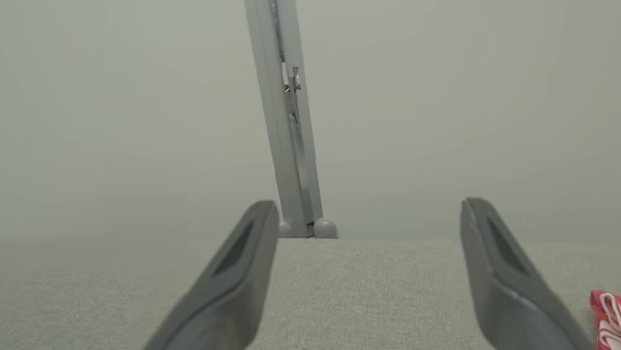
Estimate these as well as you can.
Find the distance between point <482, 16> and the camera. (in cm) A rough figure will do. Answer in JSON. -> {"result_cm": 59}
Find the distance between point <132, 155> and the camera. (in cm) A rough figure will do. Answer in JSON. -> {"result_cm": 83}
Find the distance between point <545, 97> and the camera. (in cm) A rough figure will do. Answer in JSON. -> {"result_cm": 60}
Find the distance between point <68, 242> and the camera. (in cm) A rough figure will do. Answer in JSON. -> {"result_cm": 56}
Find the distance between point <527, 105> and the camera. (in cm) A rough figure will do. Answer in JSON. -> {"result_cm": 61}
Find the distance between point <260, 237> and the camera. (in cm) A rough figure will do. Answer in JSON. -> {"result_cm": 9}
